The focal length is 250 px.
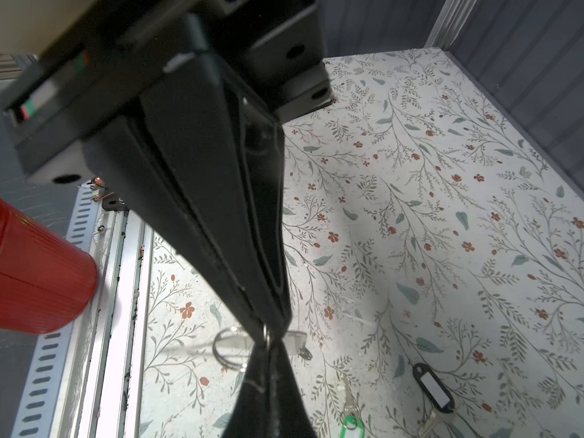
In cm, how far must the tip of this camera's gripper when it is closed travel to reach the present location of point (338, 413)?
24.8

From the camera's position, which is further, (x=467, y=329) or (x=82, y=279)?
(x=467, y=329)

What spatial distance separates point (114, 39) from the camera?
56 mm

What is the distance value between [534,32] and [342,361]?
0.691 meters

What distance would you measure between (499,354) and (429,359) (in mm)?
88

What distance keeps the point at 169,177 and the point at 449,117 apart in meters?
0.623

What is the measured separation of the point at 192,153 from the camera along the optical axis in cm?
6.0

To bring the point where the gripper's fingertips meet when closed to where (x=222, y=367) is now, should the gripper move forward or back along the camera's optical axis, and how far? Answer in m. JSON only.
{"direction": "forward", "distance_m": 0.194}

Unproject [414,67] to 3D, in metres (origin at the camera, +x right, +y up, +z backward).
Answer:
(0.296, 0.348, -0.623)

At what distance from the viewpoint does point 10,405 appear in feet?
0.816

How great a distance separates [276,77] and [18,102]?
0.082 meters

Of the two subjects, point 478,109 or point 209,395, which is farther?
point 478,109

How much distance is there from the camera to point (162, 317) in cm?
30.7

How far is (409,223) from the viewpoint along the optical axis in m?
0.407

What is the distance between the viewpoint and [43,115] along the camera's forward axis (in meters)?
0.062

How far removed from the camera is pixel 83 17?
0.056 meters

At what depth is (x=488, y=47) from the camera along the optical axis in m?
0.613

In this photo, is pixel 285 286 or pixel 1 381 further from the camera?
pixel 1 381

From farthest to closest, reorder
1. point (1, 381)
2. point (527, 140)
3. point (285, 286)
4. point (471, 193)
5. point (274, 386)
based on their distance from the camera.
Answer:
point (527, 140)
point (471, 193)
point (1, 381)
point (285, 286)
point (274, 386)

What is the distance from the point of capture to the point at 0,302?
0.206m

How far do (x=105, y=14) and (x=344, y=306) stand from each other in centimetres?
34.1

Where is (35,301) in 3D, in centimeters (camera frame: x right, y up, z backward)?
(-27.0, -8.2, -23.6)

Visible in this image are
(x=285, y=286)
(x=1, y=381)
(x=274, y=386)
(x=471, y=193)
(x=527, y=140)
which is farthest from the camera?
(x=527, y=140)

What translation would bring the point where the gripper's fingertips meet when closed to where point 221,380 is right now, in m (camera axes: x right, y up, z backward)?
(-0.074, -0.127, -0.188)

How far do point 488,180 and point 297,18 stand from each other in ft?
1.718

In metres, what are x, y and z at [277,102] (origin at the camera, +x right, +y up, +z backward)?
(-0.006, 0.044, -0.098)

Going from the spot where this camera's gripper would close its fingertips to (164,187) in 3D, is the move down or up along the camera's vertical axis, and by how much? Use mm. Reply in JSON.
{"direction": "up", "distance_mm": 56}
